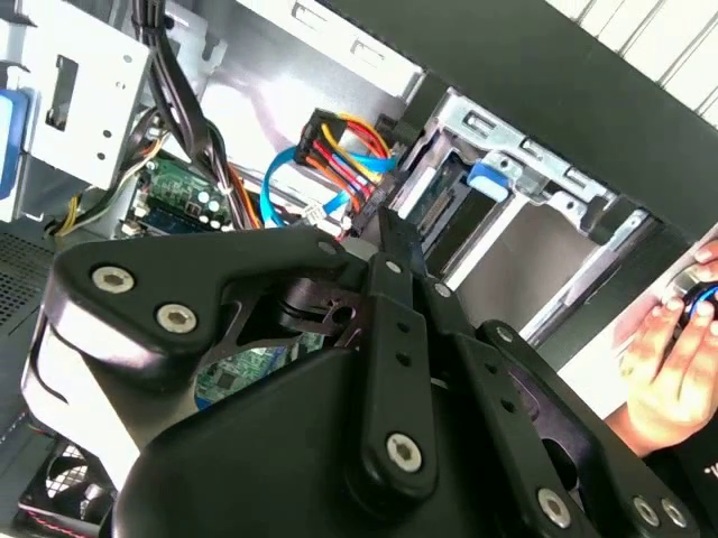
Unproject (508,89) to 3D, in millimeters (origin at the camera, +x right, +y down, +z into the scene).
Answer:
(52, -61, 151)

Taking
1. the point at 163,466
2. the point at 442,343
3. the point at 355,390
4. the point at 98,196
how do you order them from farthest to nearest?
the point at 98,196, the point at 442,343, the point at 355,390, the point at 163,466

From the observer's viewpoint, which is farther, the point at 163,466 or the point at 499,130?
the point at 499,130

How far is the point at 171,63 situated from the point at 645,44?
0.30 metres

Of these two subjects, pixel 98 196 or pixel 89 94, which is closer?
pixel 89 94

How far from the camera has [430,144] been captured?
223 millimetres

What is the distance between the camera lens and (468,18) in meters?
0.14

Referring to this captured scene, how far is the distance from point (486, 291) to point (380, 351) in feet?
0.77

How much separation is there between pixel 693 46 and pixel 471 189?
0.791ft

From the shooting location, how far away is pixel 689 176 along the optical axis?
165 millimetres

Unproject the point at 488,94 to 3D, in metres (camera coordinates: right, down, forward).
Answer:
(0.045, -0.059, 0.152)

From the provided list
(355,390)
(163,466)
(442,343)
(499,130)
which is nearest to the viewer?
(163,466)

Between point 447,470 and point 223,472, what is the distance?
37mm

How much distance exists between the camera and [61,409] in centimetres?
7.4

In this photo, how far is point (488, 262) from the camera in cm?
31.7

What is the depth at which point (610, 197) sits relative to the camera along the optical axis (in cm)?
17.6

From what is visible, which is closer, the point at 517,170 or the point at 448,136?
the point at 517,170

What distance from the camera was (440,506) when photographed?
0.221 feet

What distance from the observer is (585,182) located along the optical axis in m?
0.17

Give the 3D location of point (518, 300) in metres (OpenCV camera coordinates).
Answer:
(0.095, 0.020, 0.262)

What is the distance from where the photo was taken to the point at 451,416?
87 millimetres

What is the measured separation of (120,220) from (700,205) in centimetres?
37.8
